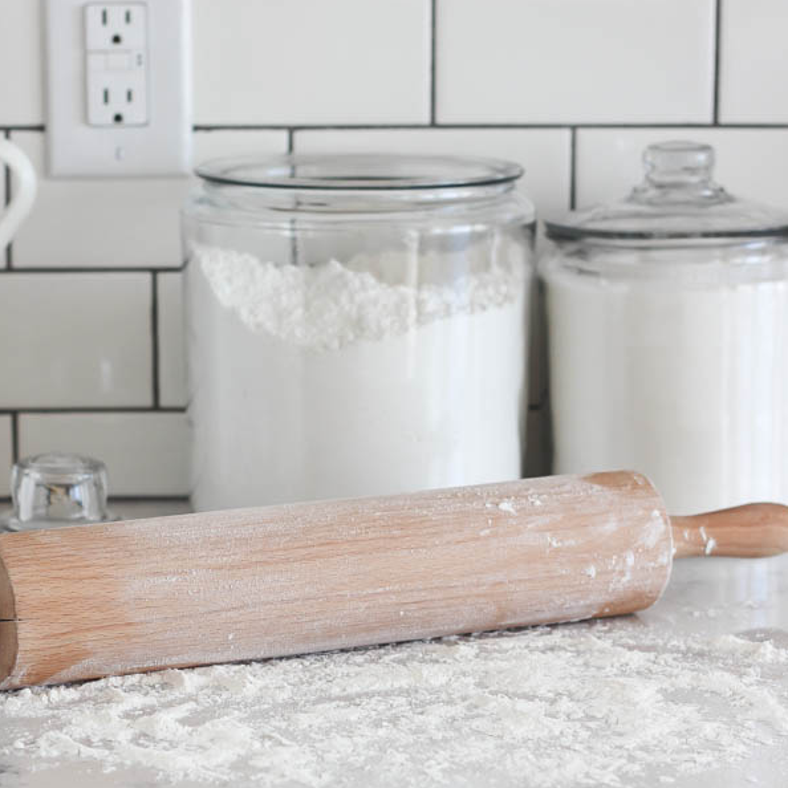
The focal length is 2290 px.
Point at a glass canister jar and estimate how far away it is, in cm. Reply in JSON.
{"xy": [356, 327], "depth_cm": 110.8}
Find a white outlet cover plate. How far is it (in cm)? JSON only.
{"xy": [72, 64], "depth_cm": 123.2}
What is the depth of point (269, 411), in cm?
112.6
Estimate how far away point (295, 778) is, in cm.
86.8
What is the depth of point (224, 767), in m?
0.88
